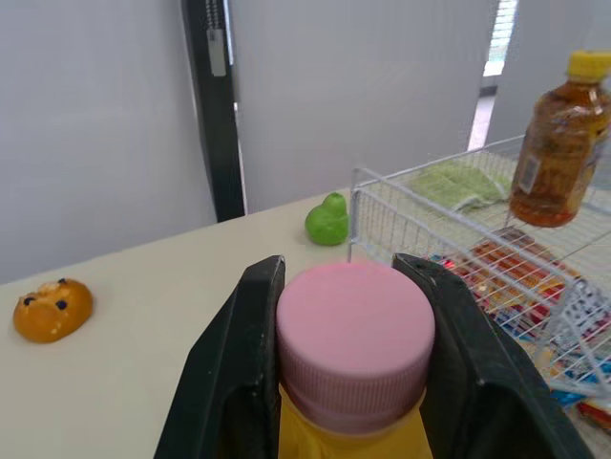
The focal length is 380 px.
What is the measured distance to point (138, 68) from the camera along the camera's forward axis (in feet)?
1.952

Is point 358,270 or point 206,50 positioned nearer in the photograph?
point 358,270

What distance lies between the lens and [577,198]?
0.302m

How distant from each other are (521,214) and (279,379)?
324mm

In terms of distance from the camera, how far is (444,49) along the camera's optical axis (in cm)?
89.7

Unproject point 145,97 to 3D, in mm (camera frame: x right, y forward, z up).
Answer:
(-270, 624, 225)

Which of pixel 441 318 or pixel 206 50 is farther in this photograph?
pixel 206 50

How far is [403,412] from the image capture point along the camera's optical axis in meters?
0.072

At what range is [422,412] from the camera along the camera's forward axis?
76mm

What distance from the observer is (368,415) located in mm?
68

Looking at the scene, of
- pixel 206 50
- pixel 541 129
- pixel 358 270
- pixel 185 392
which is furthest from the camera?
pixel 206 50

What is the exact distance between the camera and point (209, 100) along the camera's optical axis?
0.644m

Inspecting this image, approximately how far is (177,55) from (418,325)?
663 millimetres

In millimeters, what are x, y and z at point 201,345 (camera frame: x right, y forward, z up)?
(-18, 65, -20)

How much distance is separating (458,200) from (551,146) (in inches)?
13.41

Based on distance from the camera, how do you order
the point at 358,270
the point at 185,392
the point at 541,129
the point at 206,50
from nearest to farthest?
the point at 185,392
the point at 358,270
the point at 541,129
the point at 206,50

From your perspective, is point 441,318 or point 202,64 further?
point 202,64

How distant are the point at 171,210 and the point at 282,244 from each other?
25.2cm

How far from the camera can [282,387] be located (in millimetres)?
75

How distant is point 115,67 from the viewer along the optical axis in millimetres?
577

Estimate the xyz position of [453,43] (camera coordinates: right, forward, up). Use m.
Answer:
(0.357, 0.902, 0.456)

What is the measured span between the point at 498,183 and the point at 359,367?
66.3 cm

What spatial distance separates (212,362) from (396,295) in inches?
1.48
